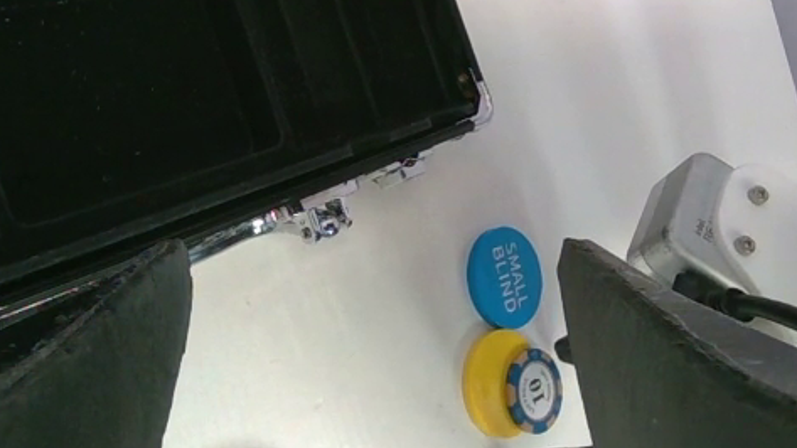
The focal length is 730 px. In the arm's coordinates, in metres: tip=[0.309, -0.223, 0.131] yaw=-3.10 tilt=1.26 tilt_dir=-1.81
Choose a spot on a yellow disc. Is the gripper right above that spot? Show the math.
Yellow disc: at (501, 344)
Going straight down, the gripper lands at: (137, 300)
Offset right in the picture: about 0.176 m
Offset up in the picture: about -0.010 m
Picture right, in the arm's axes = (cos(yaw), sin(yaw)) = (cos(-3.10), sin(-3.10)) = (-0.999, -0.042)
Picture up, in the arm's axes = (-sin(yaw), cos(yaw)) = (0.042, -0.999)
Move = offset right * picture right + offset up * picture up = 0.176 * (-0.999, -0.042) + (-0.010) * (0.042, -0.999) = (-0.176, 0.003) m
New position = tip + move = (0.309, -0.223) + (-0.176, 0.003) = (0.133, -0.220) m
Length of the move = sqrt((-0.176)^2 + 0.003^2) = 0.176 m
Lined up (within 0.02 m)? 0.176 >= 0.02, so no
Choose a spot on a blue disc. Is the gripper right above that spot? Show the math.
Blue disc: at (506, 272)
Going straight down, the gripper lands at: (137, 300)
Offset right in the picture: about 0.180 m
Offset up in the picture: about 0.024 m
Picture right, in the arm's axes = (cos(yaw), sin(yaw)) = (cos(-3.10), sin(-3.10)) = (-0.999, -0.042)
Picture up, in the arm's axes = (-sin(yaw), cos(yaw)) = (0.042, -0.999)
Move = offset right * picture right + offset up * picture up = 0.180 * (-0.999, -0.042) + 0.024 * (0.042, -0.999) = (-0.179, -0.032) m
New position = tip + move = (0.309, -0.223) + (-0.179, -0.032) = (0.130, -0.255) m
Length of the move = sqrt((-0.179)^2 + (-0.032)^2) = 0.182 m
Lined up (within 0.02 m)? 0.182 >= 0.02, so no
